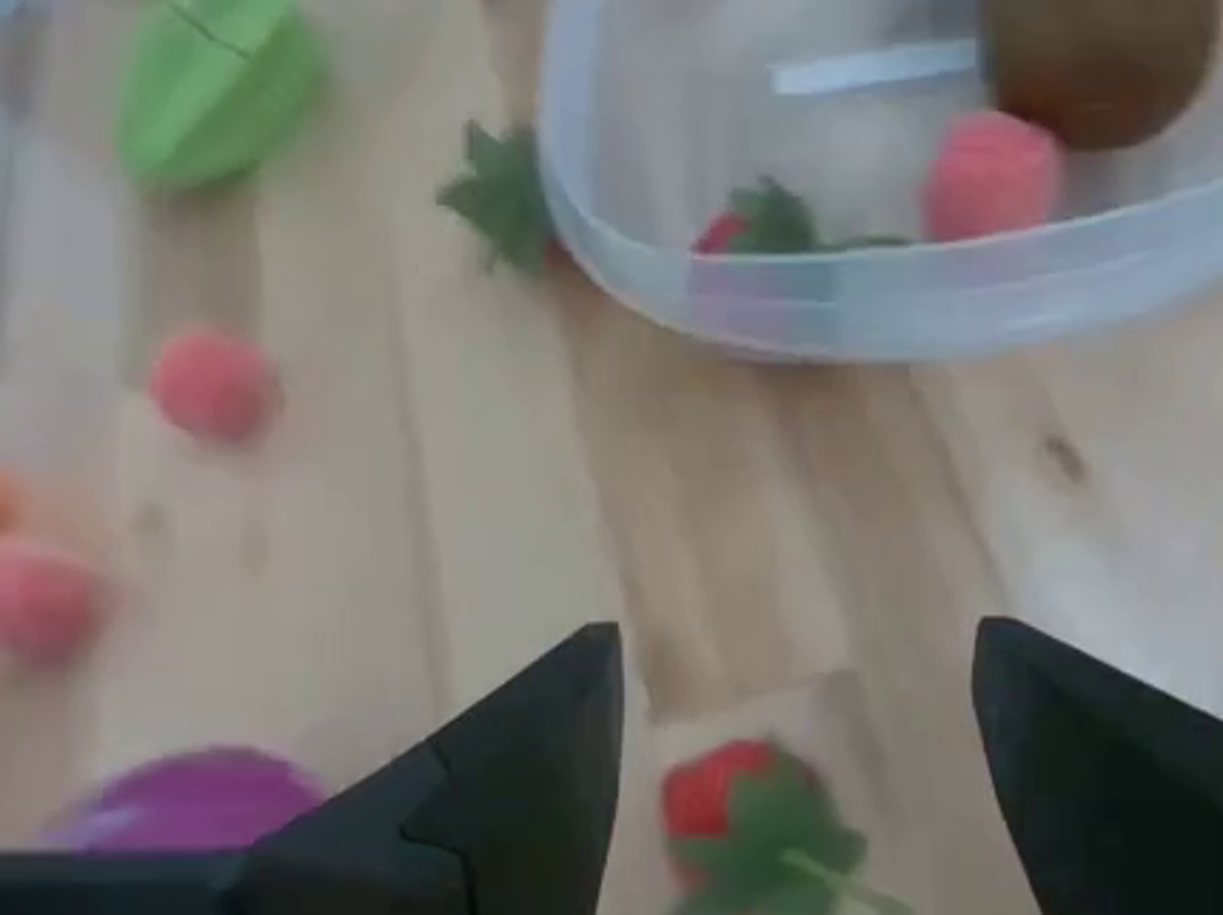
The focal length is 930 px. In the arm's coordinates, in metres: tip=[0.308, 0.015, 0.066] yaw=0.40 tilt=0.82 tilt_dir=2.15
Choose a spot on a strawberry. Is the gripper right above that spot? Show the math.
Strawberry: pixel (754, 822)
Going straight down, the gripper lands at: (849, 771)
Error right in the image ≈ -0.014 m
Error up in the image ≈ -0.013 m
Image right, in the arm's axes = (cos(yaw), sin(yaw)) = (cos(0.40), sin(0.40)) = (0.921, 0.389)
Image up, in the arm's axes = (-sin(yaw), cos(yaw)) = (-0.389, 0.921)
Move = error right · image right + error up · image up = -0.014 · (0.921, 0.389) + (-0.013) · (-0.389, 0.921) = (-0.008, -0.017) m
Goal = tip + move = (0.308, 0.015) + (-0.008, -0.017) = (0.300, -0.002) m
Length of the move = √((-0.008)² + (-0.017)²) = 0.019 m
Lined up (within 0.02 m)? 0.019 < 0.02, so yes
